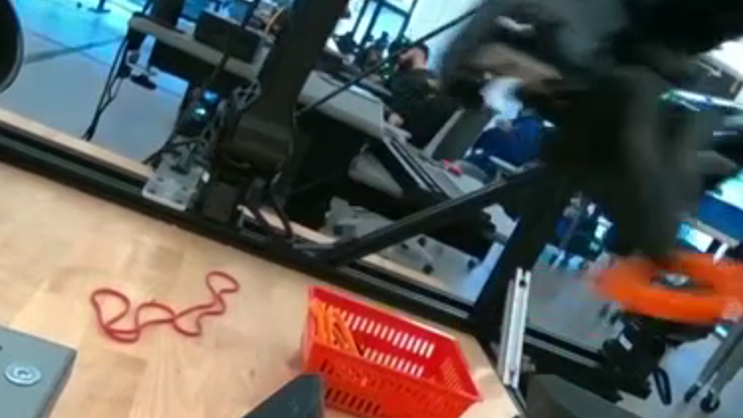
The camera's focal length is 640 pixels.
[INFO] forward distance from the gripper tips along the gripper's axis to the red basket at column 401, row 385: 357 mm
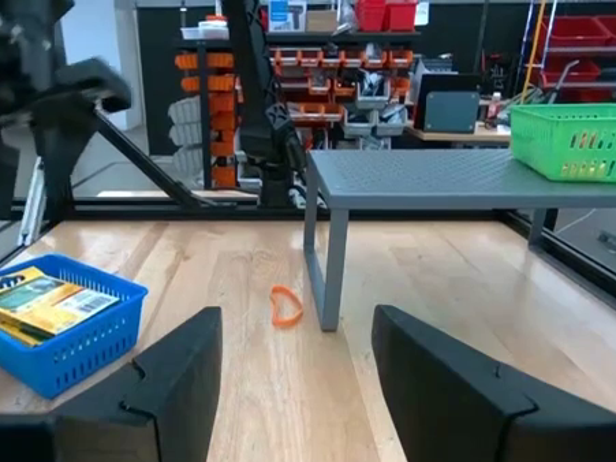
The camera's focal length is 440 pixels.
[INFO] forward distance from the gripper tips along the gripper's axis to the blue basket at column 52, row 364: 178 mm
